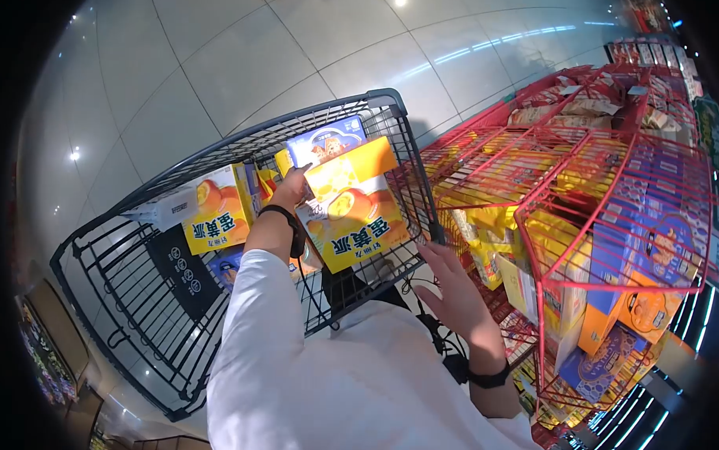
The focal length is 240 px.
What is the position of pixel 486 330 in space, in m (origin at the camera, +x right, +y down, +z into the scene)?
(0.185, 0.155, 0.296)

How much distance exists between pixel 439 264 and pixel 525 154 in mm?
480

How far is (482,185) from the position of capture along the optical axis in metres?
0.556

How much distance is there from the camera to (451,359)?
348mm

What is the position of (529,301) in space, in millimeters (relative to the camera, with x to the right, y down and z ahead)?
(277, 126, 312)

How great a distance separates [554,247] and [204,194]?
0.808 meters

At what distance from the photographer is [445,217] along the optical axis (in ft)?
3.221

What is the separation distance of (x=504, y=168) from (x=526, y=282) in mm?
377

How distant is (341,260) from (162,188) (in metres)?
0.531

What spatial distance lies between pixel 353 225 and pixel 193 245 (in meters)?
0.485

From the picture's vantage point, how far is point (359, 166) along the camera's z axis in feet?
1.551

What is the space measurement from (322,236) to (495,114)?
3.937 feet

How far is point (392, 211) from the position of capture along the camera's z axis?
0.614 m

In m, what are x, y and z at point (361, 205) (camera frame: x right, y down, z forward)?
(0.006, -0.048, 0.602)

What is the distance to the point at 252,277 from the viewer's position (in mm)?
299

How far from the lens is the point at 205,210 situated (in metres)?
0.569

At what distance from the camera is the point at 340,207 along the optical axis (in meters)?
0.597

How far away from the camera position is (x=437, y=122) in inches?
50.11
